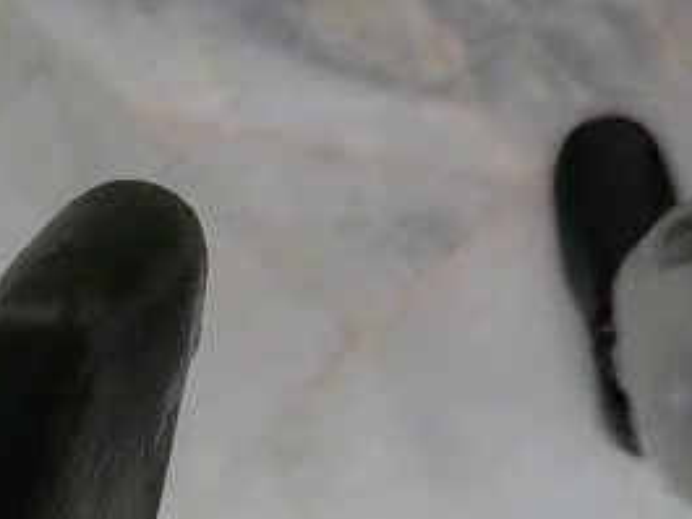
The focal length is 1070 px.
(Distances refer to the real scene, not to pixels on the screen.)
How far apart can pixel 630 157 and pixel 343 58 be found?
179mm

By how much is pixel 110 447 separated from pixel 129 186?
0.037 m

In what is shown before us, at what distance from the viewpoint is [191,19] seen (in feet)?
2.130

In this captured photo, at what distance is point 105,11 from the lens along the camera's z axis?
660mm

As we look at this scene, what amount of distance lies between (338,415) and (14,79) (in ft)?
0.958

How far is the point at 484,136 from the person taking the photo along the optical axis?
2.028 feet

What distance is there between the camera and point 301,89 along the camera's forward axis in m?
0.638

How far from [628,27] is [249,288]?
27.4 centimetres

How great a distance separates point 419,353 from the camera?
25.07 inches

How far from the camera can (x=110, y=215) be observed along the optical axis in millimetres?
97

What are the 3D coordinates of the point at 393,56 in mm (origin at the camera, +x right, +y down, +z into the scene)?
(29, -122, 625)

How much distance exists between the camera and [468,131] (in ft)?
2.033

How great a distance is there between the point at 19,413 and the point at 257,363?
594mm

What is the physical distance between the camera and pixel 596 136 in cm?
59.6

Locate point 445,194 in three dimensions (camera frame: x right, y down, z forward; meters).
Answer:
(0.060, -0.039, 0.626)

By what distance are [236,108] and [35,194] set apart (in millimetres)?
141

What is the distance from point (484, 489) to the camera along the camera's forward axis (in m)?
0.635

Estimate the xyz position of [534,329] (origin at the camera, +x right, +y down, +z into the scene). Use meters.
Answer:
(0.112, 0.041, 0.621)
